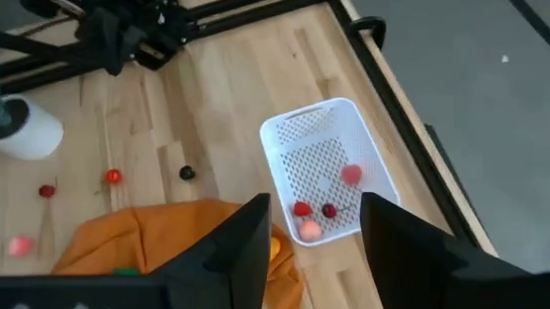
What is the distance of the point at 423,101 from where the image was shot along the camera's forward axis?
1549 millimetres

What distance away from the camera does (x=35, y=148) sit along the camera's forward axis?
58.3cm

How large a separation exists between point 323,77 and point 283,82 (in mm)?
75

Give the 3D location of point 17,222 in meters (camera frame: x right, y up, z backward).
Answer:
(-0.423, -0.112, -0.557)

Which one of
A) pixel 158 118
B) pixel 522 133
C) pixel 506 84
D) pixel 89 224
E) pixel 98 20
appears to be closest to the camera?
pixel 98 20

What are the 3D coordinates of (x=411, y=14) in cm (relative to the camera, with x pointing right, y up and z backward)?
(76.2, 77.9, -177.4)

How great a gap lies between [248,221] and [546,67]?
205.9cm

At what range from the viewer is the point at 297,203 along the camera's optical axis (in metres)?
0.501

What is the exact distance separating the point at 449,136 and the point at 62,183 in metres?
1.469

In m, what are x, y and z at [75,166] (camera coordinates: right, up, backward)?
(-0.350, -0.020, -0.590)

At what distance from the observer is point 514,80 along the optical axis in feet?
5.075

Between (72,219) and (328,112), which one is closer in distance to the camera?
(328,112)

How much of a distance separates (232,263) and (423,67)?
1.803m

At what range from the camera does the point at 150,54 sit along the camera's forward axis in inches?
20.75

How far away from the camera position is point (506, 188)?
1343 millimetres

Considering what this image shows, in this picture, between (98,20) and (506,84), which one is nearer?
(98,20)

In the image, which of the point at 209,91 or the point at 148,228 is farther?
the point at 209,91

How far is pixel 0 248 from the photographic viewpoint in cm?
54.2

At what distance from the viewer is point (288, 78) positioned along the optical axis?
2.033 ft

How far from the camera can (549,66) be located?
155.9cm

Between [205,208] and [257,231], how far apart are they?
467 mm

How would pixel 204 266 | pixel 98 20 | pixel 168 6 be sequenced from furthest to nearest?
pixel 168 6 → pixel 98 20 → pixel 204 266

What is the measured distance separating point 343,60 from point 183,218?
40.7cm
